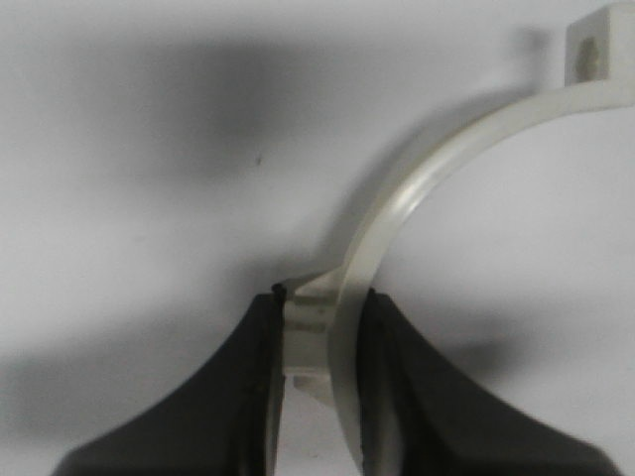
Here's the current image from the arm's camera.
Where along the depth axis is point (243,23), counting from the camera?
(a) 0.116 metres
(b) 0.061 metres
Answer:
(a) 0.116 metres
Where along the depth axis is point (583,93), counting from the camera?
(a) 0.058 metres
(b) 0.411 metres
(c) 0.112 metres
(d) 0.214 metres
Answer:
(c) 0.112 metres
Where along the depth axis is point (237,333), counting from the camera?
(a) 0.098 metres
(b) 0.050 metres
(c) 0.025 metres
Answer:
(a) 0.098 metres
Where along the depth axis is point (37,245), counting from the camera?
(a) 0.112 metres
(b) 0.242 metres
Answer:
(a) 0.112 metres
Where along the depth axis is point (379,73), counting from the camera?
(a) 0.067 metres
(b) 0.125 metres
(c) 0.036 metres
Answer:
(b) 0.125 metres
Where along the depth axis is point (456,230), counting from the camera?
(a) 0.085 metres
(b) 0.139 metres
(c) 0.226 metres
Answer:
(b) 0.139 metres
